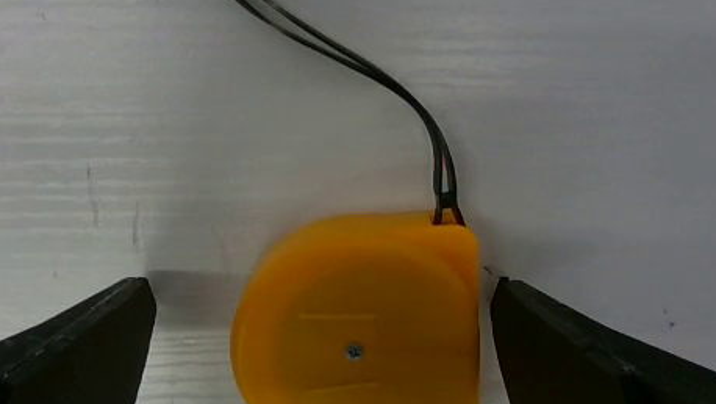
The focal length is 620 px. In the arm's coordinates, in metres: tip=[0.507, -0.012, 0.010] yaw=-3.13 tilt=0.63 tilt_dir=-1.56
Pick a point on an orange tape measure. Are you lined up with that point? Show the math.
Orange tape measure: pixel (355, 337)
Where the gripper would land if lowered straight down: (318, 292)
Offset right in the image ≈ 0.009 m
Offset up in the image ≈ -0.004 m
Image right, in the arm's axes = (cos(yaw), sin(yaw)) = (cos(-3.13), sin(-3.13)) = (-1.000, -0.012)
Image up, in the arm's axes = (-sin(yaw), cos(yaw)) = (0.012, -1.000)
Move = offset right × image right + offset up × image up = 0.009 × (-1.000, -0.012) + (-0.004) × (0.012, -1.000) = (-0.009, 0.004) m
Goal = tip + move = (0.507, -0.012) + (-0.009, 0.004) = (0.498, -0.008) m
Distance to move = √((-0.009)² + 0.004²) = 0.010 m
Lined up (within 0.02 m)? 0.010 < 0.02, so yes
